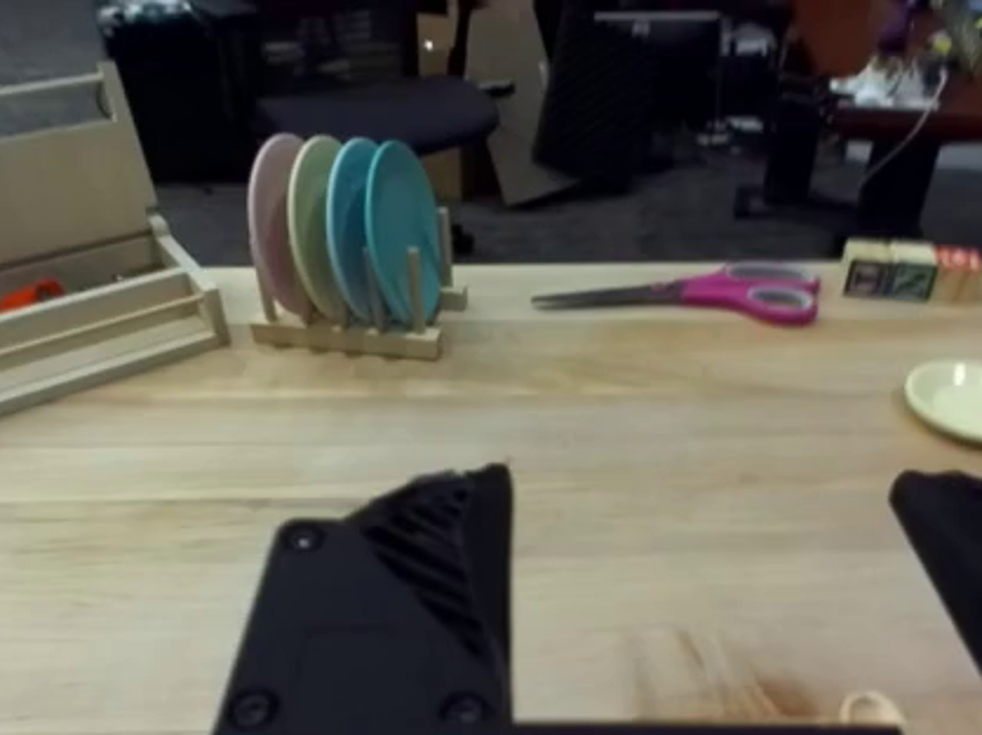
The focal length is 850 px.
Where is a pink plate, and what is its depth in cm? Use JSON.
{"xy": [280, 285], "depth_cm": 53.3}
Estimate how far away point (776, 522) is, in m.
0.425
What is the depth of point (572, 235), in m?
2.709
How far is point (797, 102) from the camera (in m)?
2.081
